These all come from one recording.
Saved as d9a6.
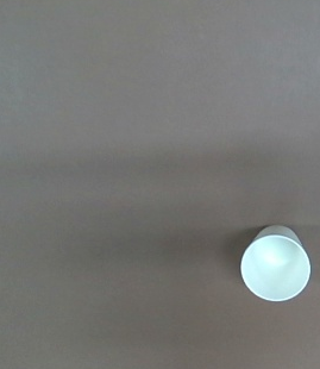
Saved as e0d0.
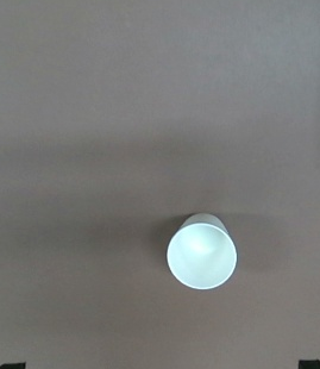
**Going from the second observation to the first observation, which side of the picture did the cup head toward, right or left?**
right

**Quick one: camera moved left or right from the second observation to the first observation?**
left

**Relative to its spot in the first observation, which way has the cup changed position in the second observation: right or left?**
left

